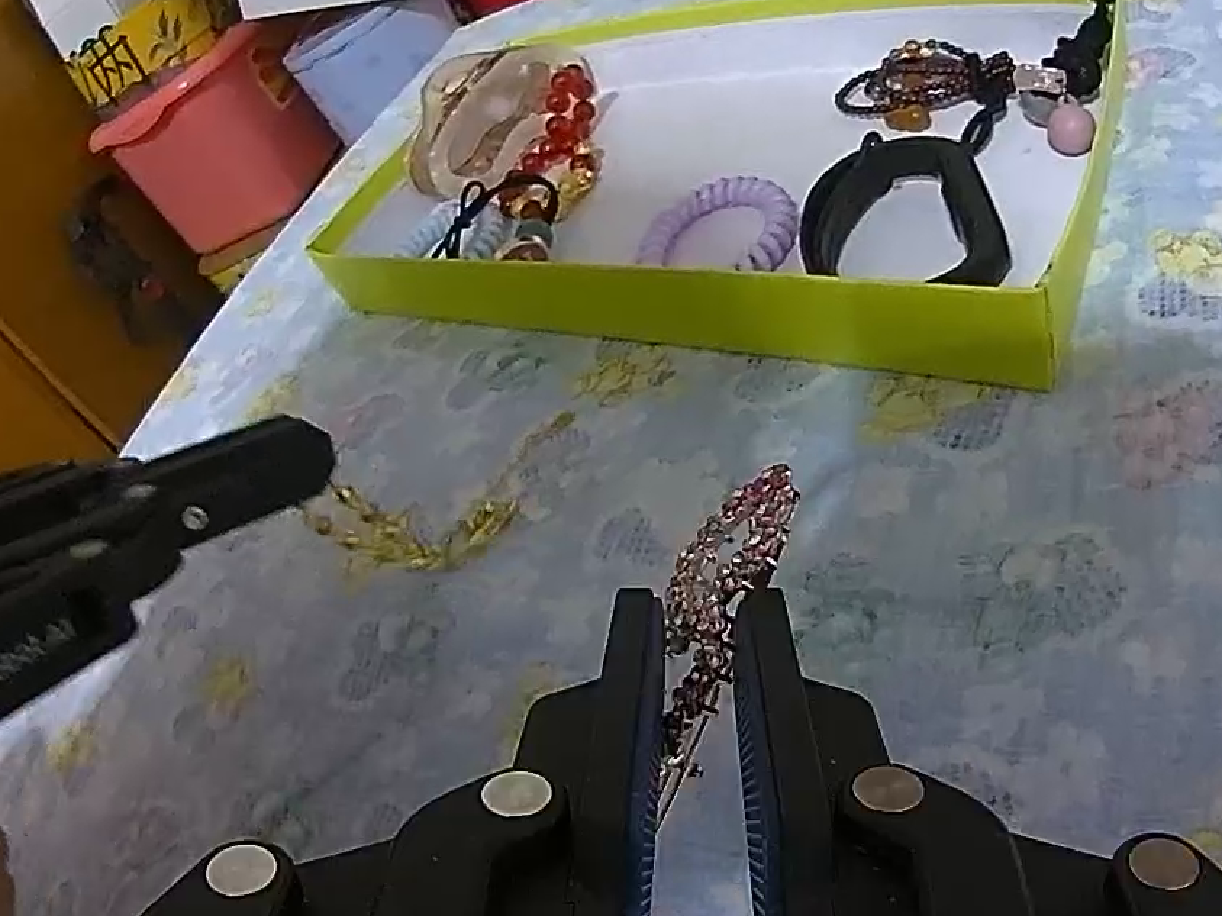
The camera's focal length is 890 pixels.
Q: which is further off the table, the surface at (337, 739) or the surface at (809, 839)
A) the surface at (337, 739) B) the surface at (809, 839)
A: B) the surface at (809, 839)
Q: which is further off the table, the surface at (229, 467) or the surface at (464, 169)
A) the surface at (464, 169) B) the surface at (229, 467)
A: B) the surface at (229, 467)
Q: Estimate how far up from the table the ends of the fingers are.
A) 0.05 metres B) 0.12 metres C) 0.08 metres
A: A) 0.05 metres
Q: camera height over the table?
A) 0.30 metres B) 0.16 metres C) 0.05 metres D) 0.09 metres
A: B) 0.16 metres
